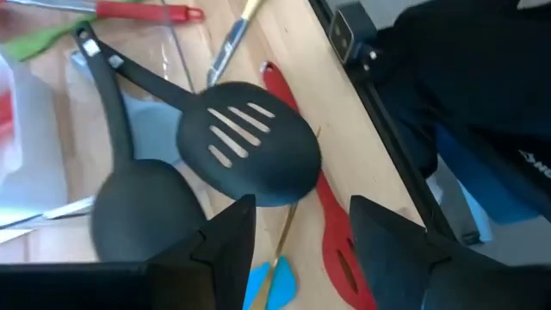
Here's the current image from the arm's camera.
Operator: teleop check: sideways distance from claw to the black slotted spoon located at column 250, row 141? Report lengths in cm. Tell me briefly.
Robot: Close to 2.6 centimetres to the left.
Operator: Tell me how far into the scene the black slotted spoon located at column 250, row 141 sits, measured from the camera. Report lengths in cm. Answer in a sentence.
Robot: It's about 15.3 centimetres away.
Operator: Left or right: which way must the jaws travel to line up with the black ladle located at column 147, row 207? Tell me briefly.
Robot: Left for the black ladle located at column 147, row 207.
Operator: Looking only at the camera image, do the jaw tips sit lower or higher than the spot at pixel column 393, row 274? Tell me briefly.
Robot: In the camera image, the jaw tips appear higher than the spot at pixel column 393, row 274.
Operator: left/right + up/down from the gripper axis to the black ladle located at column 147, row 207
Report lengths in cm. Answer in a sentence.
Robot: It's 8.8 centimetres to the left and 2.9 centimetres down.
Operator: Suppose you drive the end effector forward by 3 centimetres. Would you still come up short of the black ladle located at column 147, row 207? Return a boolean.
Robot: True
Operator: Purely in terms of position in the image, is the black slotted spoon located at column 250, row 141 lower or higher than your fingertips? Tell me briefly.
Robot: The black slotted spoon located at column 250, row 141 is higher in the image.
